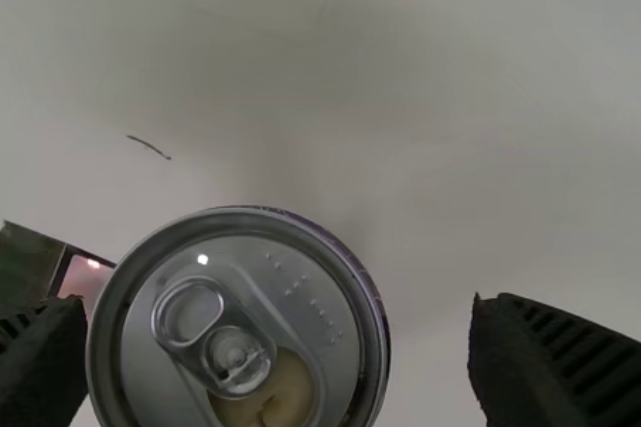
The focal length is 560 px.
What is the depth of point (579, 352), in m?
0.091
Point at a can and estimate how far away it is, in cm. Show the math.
Position in the image: (239, 335)
Edges: (87, 357), (388, 357)
Span in pixels = 388 - 87 = 301 px
Actual span ≈ 6.1 cm
Distance = focal length × actual span / span in pixels = 560 × 6.1 / 301 = 11.3 cm
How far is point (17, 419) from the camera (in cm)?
8.4
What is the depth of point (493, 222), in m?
0.256
